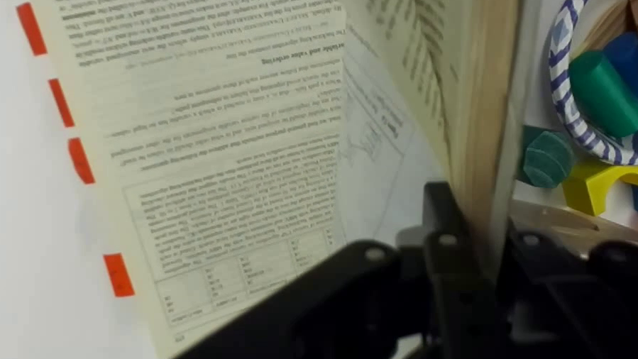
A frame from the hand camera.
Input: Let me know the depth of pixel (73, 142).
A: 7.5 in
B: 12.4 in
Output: B
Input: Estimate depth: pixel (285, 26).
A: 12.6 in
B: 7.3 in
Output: A
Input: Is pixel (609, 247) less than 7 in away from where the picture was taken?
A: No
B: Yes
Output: B
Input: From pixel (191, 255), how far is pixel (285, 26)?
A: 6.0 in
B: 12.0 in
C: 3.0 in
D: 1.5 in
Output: A
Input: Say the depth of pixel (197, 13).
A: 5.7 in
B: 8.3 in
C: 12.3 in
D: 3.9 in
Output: C
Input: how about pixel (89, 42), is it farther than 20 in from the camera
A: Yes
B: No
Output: B
